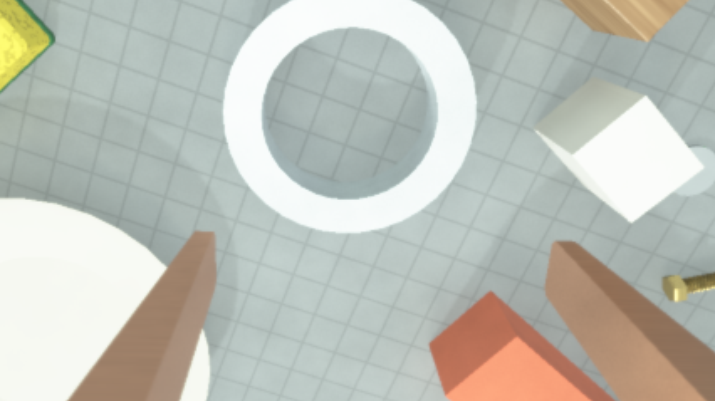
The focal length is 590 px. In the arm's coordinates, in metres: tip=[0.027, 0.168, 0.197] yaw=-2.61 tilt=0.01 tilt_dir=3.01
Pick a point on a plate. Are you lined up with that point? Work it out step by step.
Plate: pixel (2, 326)
Spot straight below the gripper: (352, 146)
Gap right in the image ≈ -0.181 m
Gap up in the image ≈ -0.102 m
Image right, in the arm's axes = (cos(yaw), sin(yaw)) = (cos(-2.61), sin(-2.61)) = (-0.862, -0.507)
Image up, in the arm's axes = (-sin(yaw), cos(yaw)) = (0.507, -0.862)
Move = gap right * image right + gap up * image up = -0.181 * (-0.862, -0.507) + (-0.102) * (0.507, -0.862) = (0.104, 0.180) m
Target = tip + move = (0.027, 0.168) + (0.104, 0.180) = (0.131, 0.348) m
Length of the move = sqrt(0.104^2 + 0.180^2) = 0.208 m
Lined up (within 0.02 m)? 0.208 >= 0.02, so no
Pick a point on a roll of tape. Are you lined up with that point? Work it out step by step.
Roll of tape: pixel (395, 182)
Spot straight below the gripper: (352, 146)
Gap right in the image ≈ 0.018 m
Gap up in the image ≈ -0.011 m
Image right, in the arm's axes = (cos(yaw), sin(yaw)) = (cos(-2.61), sin(-2.61)) = (-0.862, -0.507)
Image up, in the arm's axes = (-sin(yaw), cos(yaw)) = (0.507, -0.862)
Move = gap right * image right + gap up * image up = 0.018 * (-0.862, -0.507) + (-0.011) * (0.507, -0.862) = (-0.021, 0.000) m
Target = tip + move = (0.027, 0.168) + (-0.021, 0.000) = (0.006, 0.168) m
Length of the move = sqrt((-0.021)^2 + 0.000^2) = 0.021 m
Lined up (within 0.02 m)? 0.021 >= 0.02, so no
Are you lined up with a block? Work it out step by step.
Block: pixel (618, 146)
Spot straight below the gripper: (352, 146)
Gap right in the image ≈ 0.101 m
Gap up in the image ≈ 0.016 m
Image right, in the arm's axes = (cos(yaw), sin(yaw)) = (cos(-2.61), sin(-2.61)) = (-0.862, -0.507)
Image up, in the arm's axes = (-sin(yaw), cos(yaw)) = (0.507, -0.862)
Move = gap right * image right + gap up * image up = 0.101 * (-0.862, -0.507) + 0.016 * (0.507, -0.862) = (-0.079, -0.065) m
Target = tip + move = (0.027, 0.168) + (-0.079, -0.065) = (-0.052, 0.103) m
Length of the move = sqrt((-0.079)^2 + (-0.065)^2) = 0.102 m
Lined up (within 0.02 m)? 0.102 >= 0.02, so no
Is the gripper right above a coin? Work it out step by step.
Coin: pixel (704, 177)
Spot straight below the gripper: (352, 146)
Gap right in the image ≈ 0.168 m
Gap up in the image ≈ -0.010 m
Image right, in the arm's axes = (cos(yaw), sin(yaw)) = (cos(-2.61), sin(-2.61)) = (-0.862, -0.507)
Image up, in the arm's axes = (-sin(yaw), cos(yaw)) = (0.507, -0.862)
Move = gap right * image right + gap up * image up = 0.168 * (-0.862, -0.507) + (-0.010) * (0.507, -0.862) = (-0.150, -0.077) m
Target = tip + move = (0.027, 0.168) + (-0.150, -0.077) = (-0.123, 0.091) m
Length of the move = sqrt((-0.150)^2 + (-0.077)^2) = 0.169 m
Lined up (within 0.02 m)? 0.169 >= 0.02, so no
